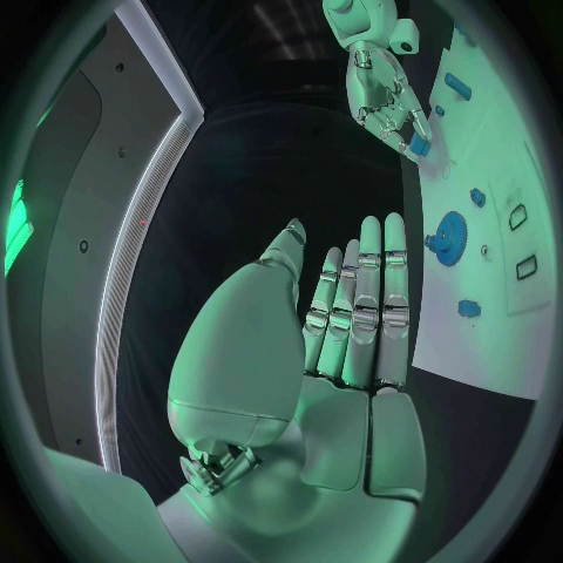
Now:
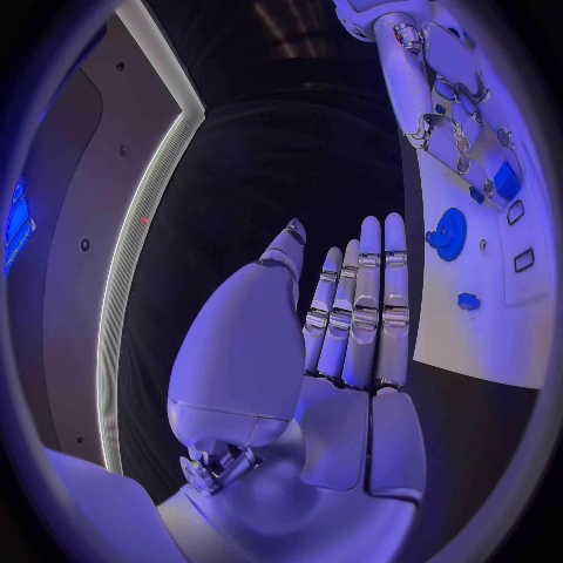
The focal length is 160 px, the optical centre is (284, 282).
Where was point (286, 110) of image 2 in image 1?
[285, 112]
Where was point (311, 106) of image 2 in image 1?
[310, 107]
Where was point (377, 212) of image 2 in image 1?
[376, 213]
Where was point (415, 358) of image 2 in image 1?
[415, 364]
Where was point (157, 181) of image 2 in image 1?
[156, 182]
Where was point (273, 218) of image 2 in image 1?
[272, 220]
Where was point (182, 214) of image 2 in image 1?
[181, 215]
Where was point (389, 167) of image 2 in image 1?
[389, 168]
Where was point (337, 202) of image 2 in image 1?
[336, 204]
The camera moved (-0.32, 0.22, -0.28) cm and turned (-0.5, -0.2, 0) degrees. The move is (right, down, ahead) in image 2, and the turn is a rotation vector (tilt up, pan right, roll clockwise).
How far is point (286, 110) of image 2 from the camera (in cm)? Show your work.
In image 1: (285, 112)
Lens distortion: small
Without the rotation = (285, 112) rotated by (0.5, 0.2, 0) degrees = (286, 109)
Parallax in y = 109 − 110 = -1 px, too small to triangulate
Estimated depth ≈ 84.7 cm
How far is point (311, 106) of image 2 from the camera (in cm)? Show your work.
In image 1: (310, 107)
Lens distortion: too large to triangulate
Estimated depth ≈ 80.0 cm
